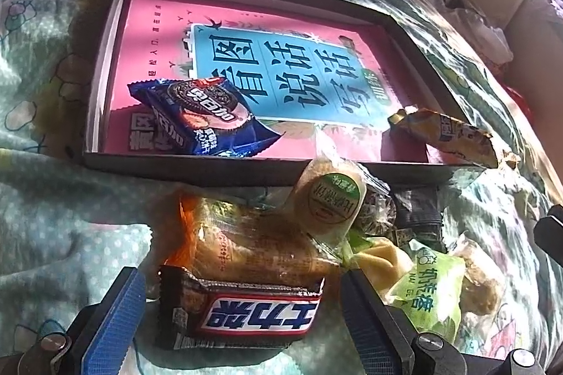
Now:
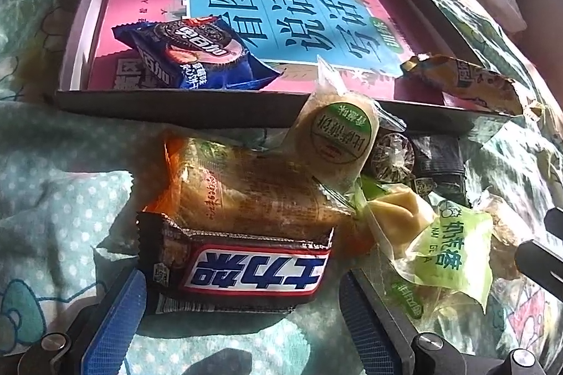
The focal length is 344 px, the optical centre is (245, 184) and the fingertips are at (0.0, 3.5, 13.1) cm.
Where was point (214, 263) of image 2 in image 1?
[226, 309]
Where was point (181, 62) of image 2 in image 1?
[194, 127]
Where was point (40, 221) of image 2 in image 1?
[74, 271]
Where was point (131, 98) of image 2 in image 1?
[150, 162]
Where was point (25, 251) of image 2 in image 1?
[59, 295]
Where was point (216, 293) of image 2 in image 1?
[227, 333]
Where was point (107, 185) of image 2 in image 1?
[130, 238]
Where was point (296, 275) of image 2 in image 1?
[292, 318]
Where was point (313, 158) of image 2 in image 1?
[308, 218]
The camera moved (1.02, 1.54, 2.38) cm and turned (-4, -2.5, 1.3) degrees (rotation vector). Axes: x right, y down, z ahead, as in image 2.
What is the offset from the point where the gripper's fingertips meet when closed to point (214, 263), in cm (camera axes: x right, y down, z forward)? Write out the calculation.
Same point in image 1: (226, 309)
Lens distortion: small
With the camera's turn undone = (226, 309) rotated by (4, 2.5, -1.3) degrees = (244, 283)
Disparity in x = 244 - 214 = 30 px
Pixels from centre = 244 - 245 = -1 px
Depth = (focal length * move right - pixels from centre * move ahead) / disparity = (344 * 1.02 - (-1) * 2.38) / 30 = (350.88 - (-2.38)) / 30 = 353.26 / 30 = 11.8 cm
Right of the camera = (x - centre x) * depth / focal length = (214 - 245) * 11.8 / 344 = -1.1 cm
Down from the camera = (y - centre y) * depth / focal length = (263 - 184) * 11.8 / 344 = 2.7 cm
Offset = (right, down, depth) - fingertips = (-1.1, 2.7, 11.8) - (0.0, 3.5, 13.1) = (-1.1, -0.8, -1.3) cm
Would closing now pinch that exact spot? yes
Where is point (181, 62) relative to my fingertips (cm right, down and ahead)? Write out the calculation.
Same point in image 1: (194, 127)
Lens distortion: too large to triangulate
Depth by eye ~ 15.3 cm
Right of the camera ~ -3.0 cm
Down from the camera ~ -5.8 cm
Offset = (right, down, depth) - fingertips = (-3.0, -5.8, 15.3) - (0.0, 3.5, 13.1) = (-3.0, -9.3, 2.2) cm
Would closing now pinch that exact spot? no
